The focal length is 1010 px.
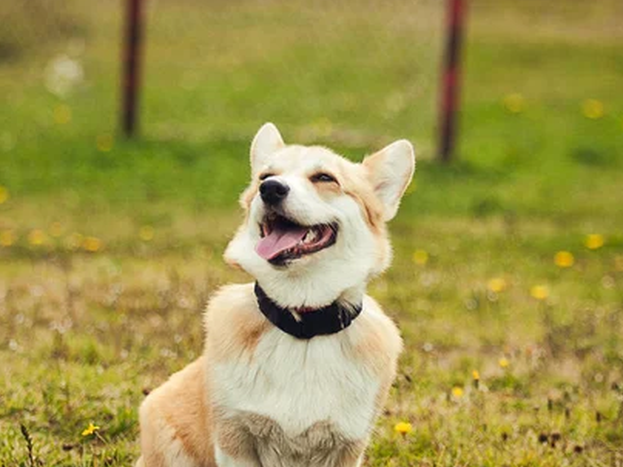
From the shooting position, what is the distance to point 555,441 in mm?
4203

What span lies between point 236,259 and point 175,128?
699cm

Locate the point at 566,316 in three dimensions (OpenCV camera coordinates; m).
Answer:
(1.47, 0.48, 5.85)

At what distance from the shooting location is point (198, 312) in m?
5.47

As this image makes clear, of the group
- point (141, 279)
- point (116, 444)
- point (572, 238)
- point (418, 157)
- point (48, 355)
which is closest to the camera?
point (116, 444)

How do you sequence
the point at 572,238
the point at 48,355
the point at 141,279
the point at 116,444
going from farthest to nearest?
the point at 572,238, the point at 141,279, the point at 48,355, the point at 116,444

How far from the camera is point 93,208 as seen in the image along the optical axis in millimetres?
7799

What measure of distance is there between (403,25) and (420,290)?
774 cm

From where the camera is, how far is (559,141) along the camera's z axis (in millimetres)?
10353

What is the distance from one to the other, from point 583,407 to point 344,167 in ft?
6.16

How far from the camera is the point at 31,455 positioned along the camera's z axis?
144 inches

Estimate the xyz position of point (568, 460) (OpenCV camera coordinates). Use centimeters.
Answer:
(104, 91, 408)

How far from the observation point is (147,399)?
11.9 feet

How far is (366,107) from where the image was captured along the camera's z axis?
1139 centimetres

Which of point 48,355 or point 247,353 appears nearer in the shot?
point 247,353

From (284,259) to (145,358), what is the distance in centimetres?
186

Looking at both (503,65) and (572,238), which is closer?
(572,238)

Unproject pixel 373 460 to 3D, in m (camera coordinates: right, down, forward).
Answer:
(0.25, 0.91, 4.04)

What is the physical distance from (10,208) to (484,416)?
15.0 feet

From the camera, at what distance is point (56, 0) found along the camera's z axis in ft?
50.4

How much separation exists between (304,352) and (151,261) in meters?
3.50

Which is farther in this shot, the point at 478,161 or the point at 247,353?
the point at 478,161

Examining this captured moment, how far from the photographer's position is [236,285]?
3655mm
